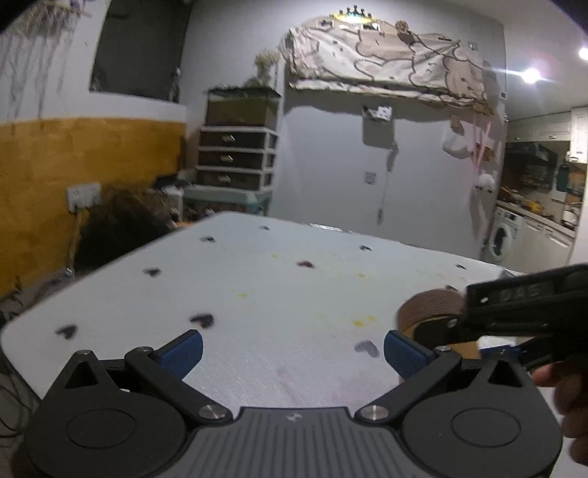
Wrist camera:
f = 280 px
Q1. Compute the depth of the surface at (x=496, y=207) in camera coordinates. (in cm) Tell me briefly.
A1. I'd estimate 249.8cm.

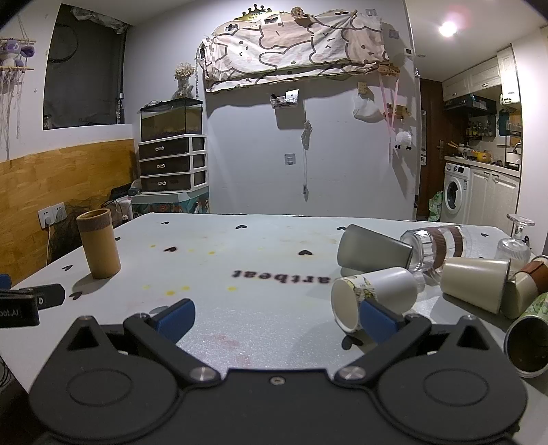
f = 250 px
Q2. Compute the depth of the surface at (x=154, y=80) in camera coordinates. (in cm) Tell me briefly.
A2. I'd estimate 120.1cm.

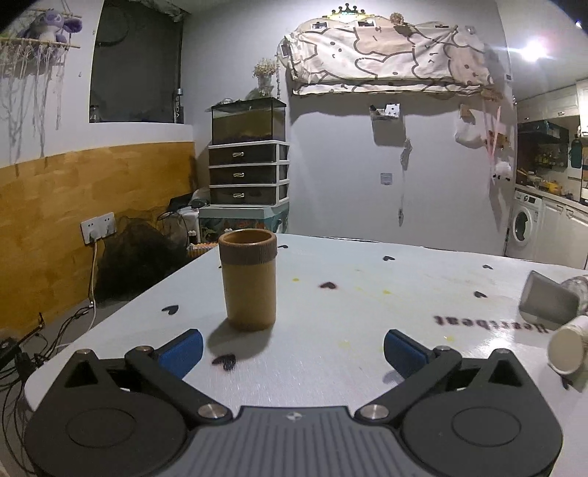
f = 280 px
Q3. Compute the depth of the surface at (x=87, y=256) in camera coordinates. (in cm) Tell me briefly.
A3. I'd estimate 80.5cm.

